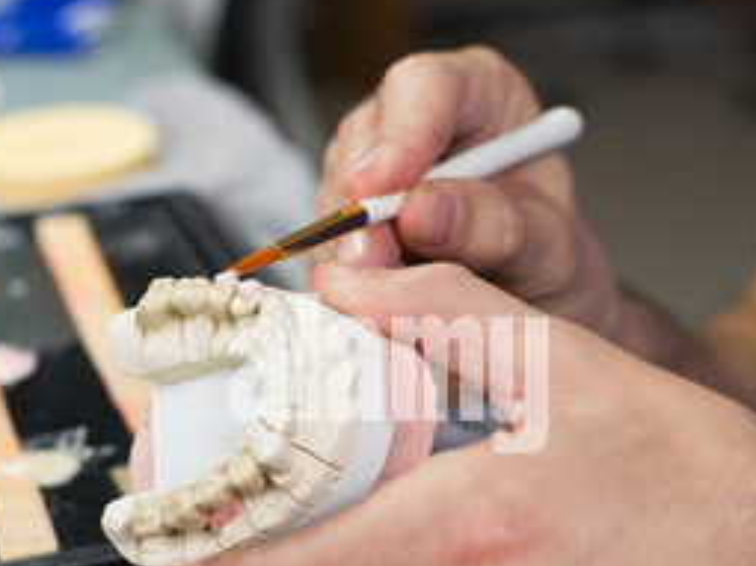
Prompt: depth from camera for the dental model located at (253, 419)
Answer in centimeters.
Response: around 53.4 centimeters

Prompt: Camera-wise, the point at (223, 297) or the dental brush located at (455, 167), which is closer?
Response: the point at (223, 297)

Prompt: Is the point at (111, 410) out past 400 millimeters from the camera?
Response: yes

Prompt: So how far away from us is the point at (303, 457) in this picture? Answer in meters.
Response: around 0.524 meters

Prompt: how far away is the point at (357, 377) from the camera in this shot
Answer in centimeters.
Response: around 52.9 centimeters

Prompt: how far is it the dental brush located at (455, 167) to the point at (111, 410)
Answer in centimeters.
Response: around 12.8 centimeters

